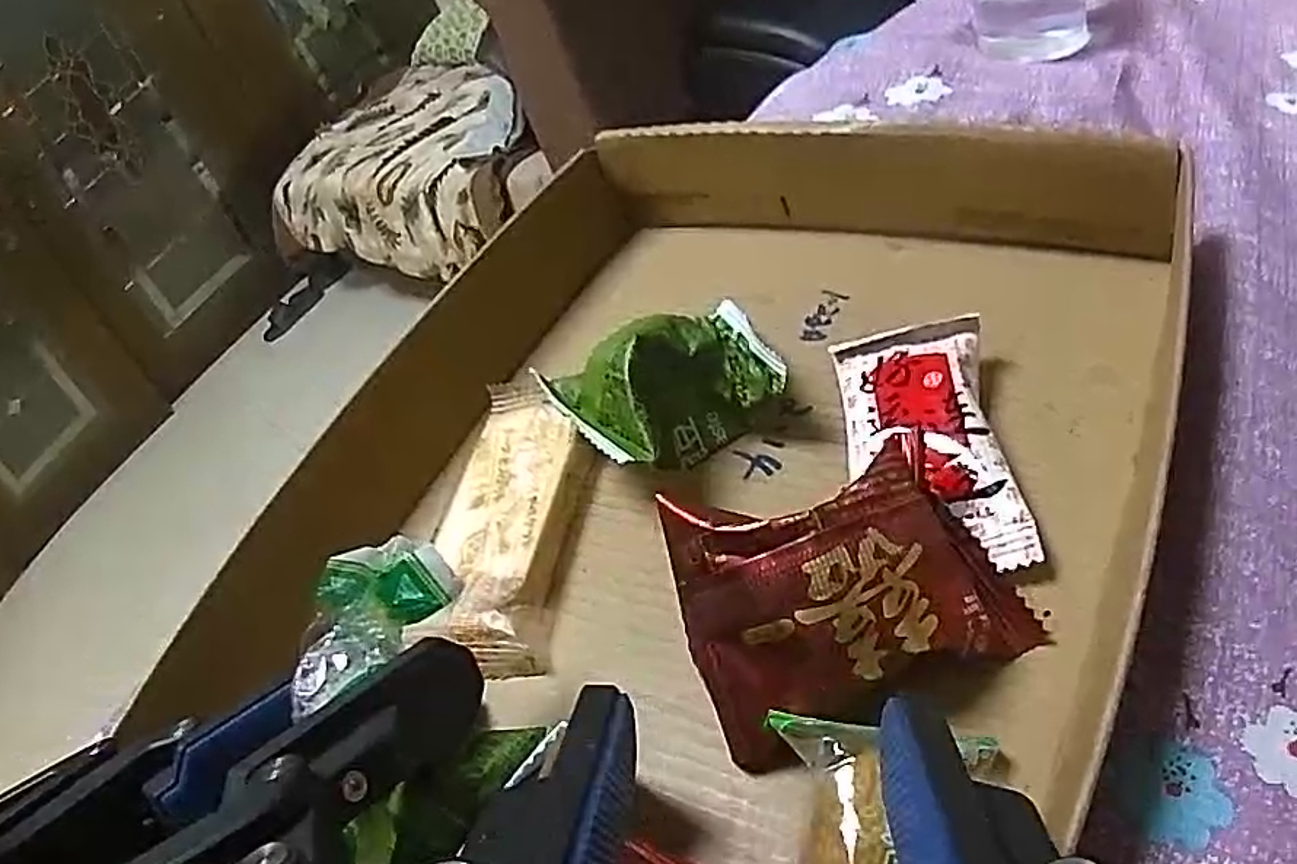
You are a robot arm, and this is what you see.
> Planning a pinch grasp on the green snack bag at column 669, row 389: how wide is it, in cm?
4.9 cm
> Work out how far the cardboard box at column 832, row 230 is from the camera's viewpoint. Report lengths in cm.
28.6 cm
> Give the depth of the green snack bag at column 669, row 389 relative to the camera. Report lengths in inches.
8.4 in
